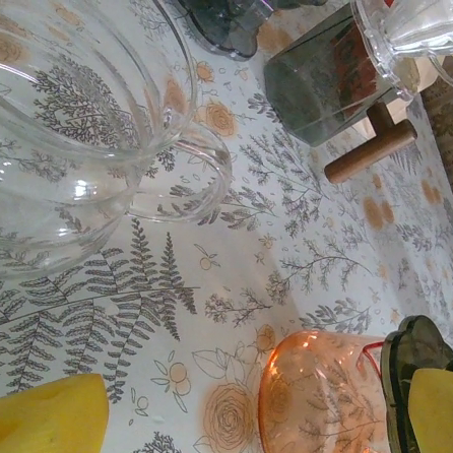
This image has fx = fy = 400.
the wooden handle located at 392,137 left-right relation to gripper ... right
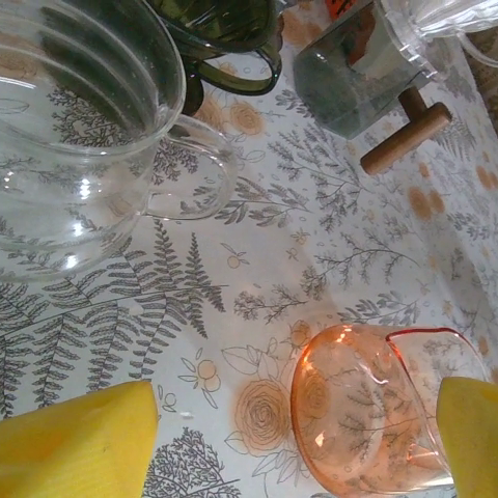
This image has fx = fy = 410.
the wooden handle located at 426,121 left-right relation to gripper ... right
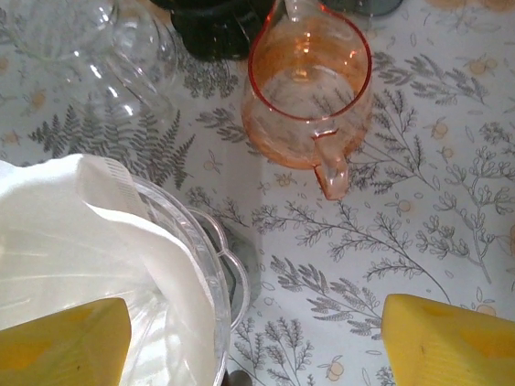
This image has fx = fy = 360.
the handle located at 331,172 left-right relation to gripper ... right
